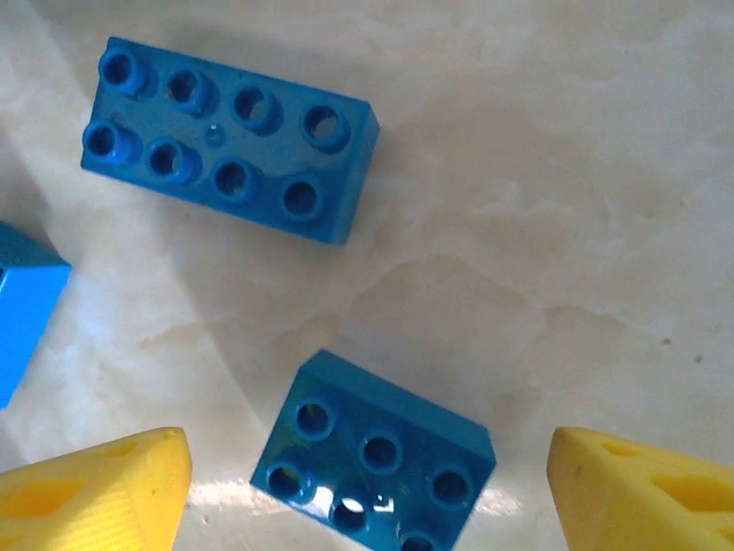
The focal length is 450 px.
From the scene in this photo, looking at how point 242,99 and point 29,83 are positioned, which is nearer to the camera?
point 242,99

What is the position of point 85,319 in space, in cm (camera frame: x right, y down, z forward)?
(-8.1, 1.1, 12.9)

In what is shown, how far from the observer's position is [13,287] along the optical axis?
109 millimetres

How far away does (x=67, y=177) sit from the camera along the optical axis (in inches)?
5.01

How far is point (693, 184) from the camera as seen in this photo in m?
0.104

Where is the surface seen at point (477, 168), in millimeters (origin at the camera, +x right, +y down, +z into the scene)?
(27, -28, 111)

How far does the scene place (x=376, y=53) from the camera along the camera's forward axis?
0.112m

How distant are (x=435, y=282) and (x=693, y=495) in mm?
65

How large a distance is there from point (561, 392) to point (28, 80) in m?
0.168

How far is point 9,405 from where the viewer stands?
135 millimetres

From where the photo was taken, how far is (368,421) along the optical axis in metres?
0.098

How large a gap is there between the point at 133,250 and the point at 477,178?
0.095 m

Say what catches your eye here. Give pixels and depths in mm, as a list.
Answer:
- blue brick (373, 460): 96 mm

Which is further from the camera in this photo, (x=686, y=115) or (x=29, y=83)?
(x=29, y=83)

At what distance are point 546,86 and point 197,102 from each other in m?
0.080

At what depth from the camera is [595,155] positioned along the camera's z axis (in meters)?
0.106

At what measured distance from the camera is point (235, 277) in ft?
0.399

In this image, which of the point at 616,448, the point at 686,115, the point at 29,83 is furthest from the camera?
the point at 29,83
